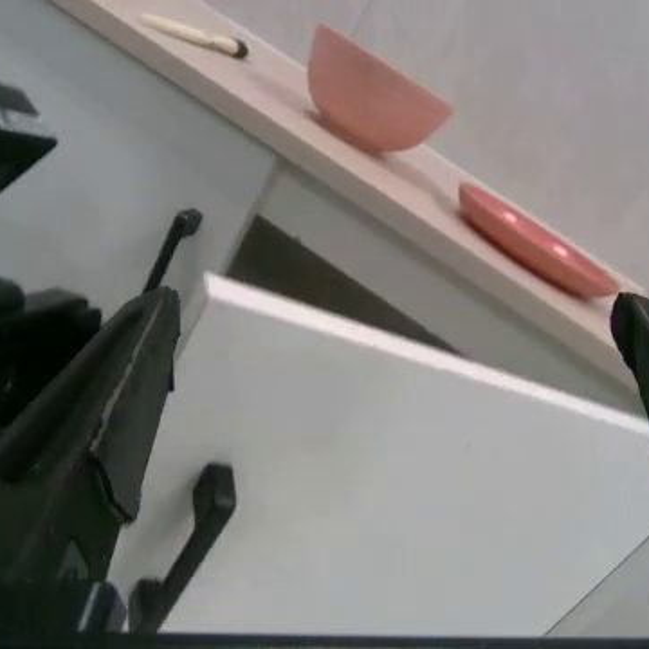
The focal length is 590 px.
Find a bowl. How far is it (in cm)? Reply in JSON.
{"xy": [377, 91], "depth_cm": 48.4}
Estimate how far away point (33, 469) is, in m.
0.076
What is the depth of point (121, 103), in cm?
45.6
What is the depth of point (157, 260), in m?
0.462
